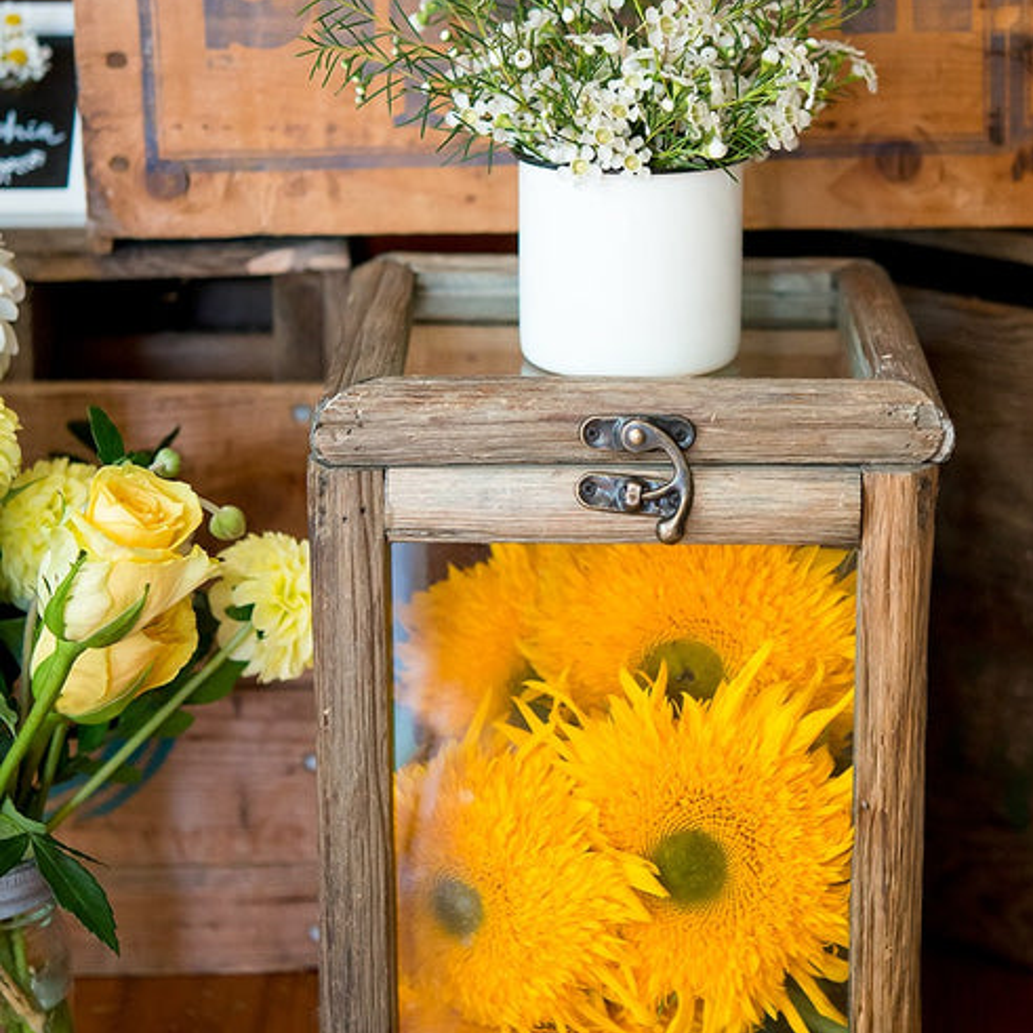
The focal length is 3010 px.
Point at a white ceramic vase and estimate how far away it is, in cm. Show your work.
Location: (630, 272)
Edges: (518, 266), (739, 276)
Span in pixels = sqrt((739 - 518)^2 + (276 - 266)^2) = 221 px
Physical span ≈ 8.0 cm
Depth = focal length * physical span / span in pixels = 3010 * 8.0 / 221 = 109.0 cm
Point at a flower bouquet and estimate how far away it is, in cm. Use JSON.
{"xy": [621, 834], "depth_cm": 109.3}
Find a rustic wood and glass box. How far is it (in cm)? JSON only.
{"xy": [621, 762], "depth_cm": 108.8}
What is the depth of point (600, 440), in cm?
104.6
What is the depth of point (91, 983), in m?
1.30
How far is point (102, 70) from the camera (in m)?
1.22
